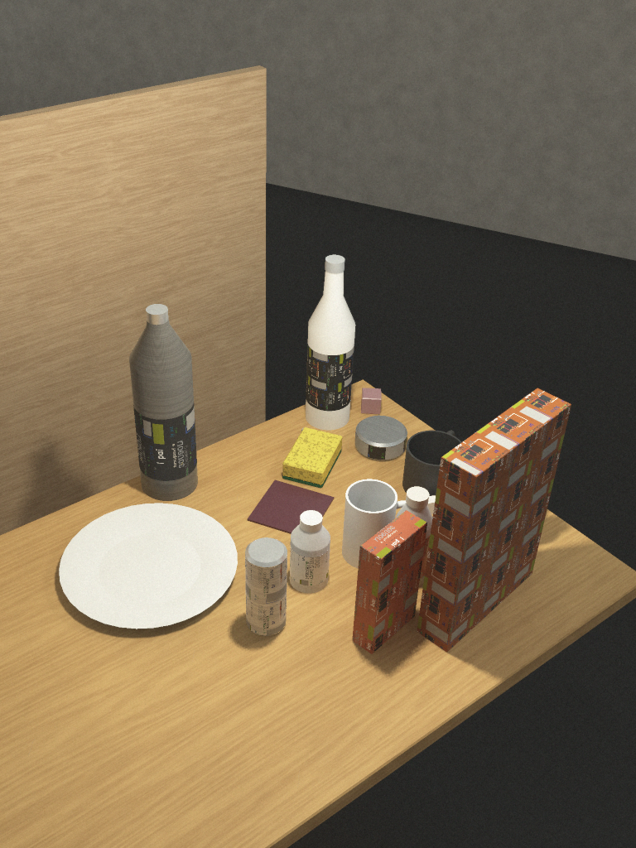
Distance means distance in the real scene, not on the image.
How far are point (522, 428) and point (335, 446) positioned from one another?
0.449 meters

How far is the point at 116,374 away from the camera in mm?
1818

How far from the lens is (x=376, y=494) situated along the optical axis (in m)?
1.388

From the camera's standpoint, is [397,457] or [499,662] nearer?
[499,662]

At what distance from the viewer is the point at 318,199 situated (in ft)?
14.774

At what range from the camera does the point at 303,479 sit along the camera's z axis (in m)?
1.525

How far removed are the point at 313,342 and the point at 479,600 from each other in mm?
510

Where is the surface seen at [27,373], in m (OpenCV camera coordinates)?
(-0.505, -0.089, 1.691)

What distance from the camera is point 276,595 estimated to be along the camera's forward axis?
4.049 feet

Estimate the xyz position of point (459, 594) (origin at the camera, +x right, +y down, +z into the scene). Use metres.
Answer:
(0.175, 0.211, 1.208)

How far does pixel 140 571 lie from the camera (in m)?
1.360

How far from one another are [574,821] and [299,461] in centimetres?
107.7

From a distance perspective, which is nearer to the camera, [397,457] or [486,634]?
[486,634]

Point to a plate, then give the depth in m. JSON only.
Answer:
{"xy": [148, 566], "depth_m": 1.370}

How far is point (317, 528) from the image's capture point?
129.2 centimetres

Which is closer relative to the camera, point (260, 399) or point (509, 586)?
point (509, 586)

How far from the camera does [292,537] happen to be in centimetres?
131.1

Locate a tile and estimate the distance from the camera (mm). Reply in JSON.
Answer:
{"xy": [287, 506], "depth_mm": 1482}

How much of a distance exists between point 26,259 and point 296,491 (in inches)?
22.85
